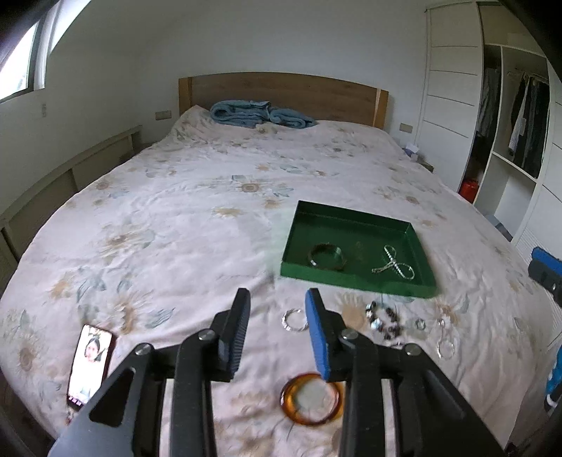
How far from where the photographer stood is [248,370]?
9.25 inches

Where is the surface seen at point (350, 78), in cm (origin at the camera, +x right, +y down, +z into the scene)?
(64.5, -140.8, 146.6)

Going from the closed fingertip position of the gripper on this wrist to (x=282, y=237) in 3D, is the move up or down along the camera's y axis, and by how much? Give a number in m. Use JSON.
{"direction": "up", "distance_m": 0.033}

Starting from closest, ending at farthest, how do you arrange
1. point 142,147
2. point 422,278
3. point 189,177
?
point 422,278 → point 189,177 → point 142,147

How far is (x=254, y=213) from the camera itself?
51.5 cm

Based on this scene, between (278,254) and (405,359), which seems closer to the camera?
(405,359)

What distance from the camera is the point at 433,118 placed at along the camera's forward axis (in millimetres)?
1477

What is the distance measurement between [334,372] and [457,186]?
2.039m

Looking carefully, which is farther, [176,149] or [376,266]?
[176,149]

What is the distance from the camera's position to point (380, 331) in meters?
0.282

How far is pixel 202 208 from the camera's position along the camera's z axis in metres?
0.523

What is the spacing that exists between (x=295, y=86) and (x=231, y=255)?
5.536 ft

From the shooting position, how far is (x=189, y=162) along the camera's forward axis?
842 mm

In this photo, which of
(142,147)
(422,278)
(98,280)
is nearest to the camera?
(98,280)

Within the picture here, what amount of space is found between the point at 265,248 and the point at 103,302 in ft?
1.086

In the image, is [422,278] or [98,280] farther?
[422,278]

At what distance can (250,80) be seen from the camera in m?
1.430

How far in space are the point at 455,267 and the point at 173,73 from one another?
224.3cm

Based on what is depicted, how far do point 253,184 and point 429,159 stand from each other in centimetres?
198.1

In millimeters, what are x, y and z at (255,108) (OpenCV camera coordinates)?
(-164, -906, 1327)

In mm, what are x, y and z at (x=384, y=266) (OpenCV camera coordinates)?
(215, 60, 399)

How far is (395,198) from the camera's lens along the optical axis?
2.149 feet

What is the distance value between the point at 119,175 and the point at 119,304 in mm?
653

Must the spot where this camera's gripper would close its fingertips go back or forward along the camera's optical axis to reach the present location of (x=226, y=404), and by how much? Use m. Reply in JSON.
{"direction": "forward", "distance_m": 0.066}

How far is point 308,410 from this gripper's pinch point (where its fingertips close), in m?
0.191

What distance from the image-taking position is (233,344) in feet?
0.246

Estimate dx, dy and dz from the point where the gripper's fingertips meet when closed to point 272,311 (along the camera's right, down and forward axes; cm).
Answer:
(-0.8, 7.7, 18.1)
